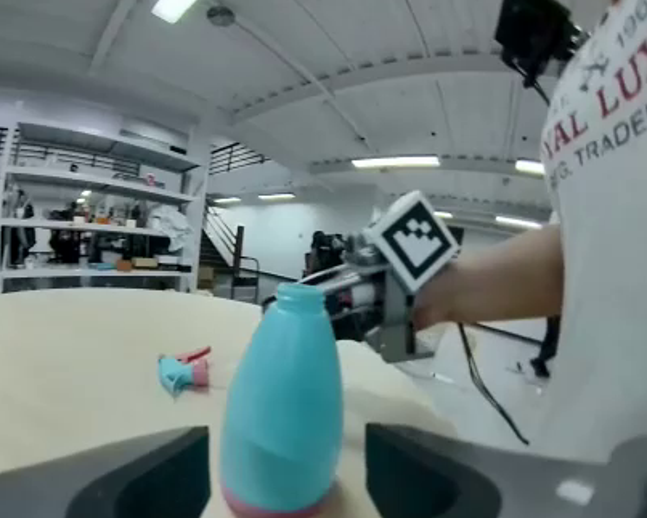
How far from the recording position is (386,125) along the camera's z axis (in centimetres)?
319.1

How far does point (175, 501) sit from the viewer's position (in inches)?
1.60

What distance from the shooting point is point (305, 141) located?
3957 millimetres

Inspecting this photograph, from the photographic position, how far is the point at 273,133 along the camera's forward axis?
374.4 cm

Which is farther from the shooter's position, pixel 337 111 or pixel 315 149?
pixel 315 149

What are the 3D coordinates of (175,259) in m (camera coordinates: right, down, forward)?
(-1.593, -0.051, 2.353)

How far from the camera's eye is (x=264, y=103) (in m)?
2.882

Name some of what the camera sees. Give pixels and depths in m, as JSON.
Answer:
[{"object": "bottle", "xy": [283, 401], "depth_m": 0.113}]

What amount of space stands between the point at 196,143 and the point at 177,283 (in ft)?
6.322

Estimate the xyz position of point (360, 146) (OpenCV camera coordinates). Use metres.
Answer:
(0.614, -1.809, 3.892)

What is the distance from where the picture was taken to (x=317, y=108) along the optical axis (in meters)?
2.984

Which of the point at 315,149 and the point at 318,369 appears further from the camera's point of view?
the point at 315,149

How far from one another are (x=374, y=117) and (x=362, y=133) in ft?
1.149

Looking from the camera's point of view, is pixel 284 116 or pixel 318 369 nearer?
pixel 318 369

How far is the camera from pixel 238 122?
10.287ft

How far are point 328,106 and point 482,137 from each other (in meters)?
1.981

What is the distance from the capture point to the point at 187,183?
111.00 inches
